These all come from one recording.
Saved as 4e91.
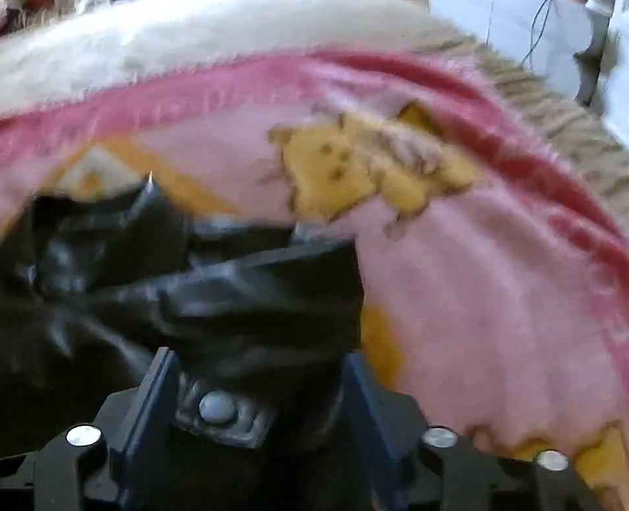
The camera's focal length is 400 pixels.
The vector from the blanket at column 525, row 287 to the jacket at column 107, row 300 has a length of 29.7 centimetres.
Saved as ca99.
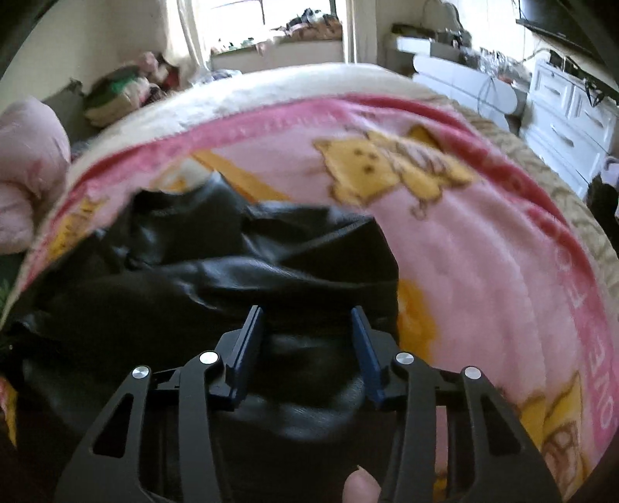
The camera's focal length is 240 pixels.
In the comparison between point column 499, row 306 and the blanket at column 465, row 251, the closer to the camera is point column 499, row 306.
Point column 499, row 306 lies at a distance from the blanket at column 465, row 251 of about 5.8 centimetres.
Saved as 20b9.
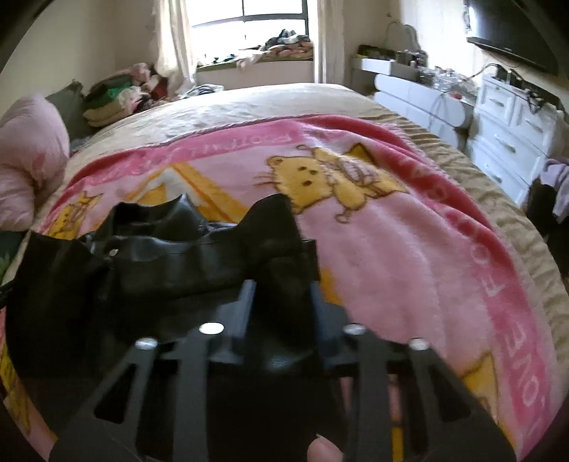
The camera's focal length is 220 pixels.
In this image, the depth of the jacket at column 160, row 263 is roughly 16.6 centimetres.
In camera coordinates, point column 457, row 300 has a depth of 16.0 centimetres.
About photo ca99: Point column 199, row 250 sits 17.8 centimetres from the camera.
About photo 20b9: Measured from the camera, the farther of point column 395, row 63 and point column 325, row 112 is point column 395, row 63.
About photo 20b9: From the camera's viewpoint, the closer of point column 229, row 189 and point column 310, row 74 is point column 229, row 189.
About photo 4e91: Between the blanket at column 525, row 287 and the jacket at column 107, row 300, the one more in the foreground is the jacket.
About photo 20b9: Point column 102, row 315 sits 13.9 centimetres from the camera.
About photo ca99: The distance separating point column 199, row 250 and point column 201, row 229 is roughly 2.1 centimetres.
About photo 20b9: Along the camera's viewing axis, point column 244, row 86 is 210.1 centimetres out.
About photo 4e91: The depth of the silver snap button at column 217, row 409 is 17.5 centimetres.
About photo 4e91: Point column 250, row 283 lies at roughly 23.2 centimetres from the camera.
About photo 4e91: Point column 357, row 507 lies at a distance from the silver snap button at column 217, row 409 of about 8.3 centimetres.
